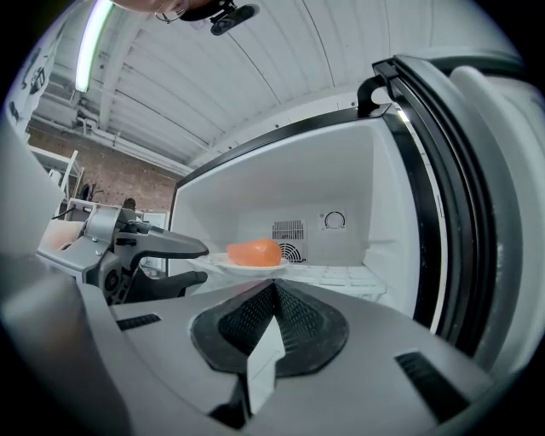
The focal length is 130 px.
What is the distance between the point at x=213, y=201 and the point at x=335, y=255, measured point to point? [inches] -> The straight-line distance between the point at x=213, y=201 and the point at x=335, y=255 is 12.2 inches.
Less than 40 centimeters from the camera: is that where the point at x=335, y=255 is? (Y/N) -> Y
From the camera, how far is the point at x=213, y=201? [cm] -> The depth of the point at x=213, y=201 is 29.4 centimeters.
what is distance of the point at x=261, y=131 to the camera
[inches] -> The distance between the lens and the point at x=261, y=131 is 73.5 inches.
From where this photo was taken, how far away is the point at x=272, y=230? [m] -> Seen from the camera, the point at x=272, y=230 lies at a depth of 0.347 meters.
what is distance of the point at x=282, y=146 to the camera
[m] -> The camera is separated from the point at x=282, y=146 by 0.130 meters.
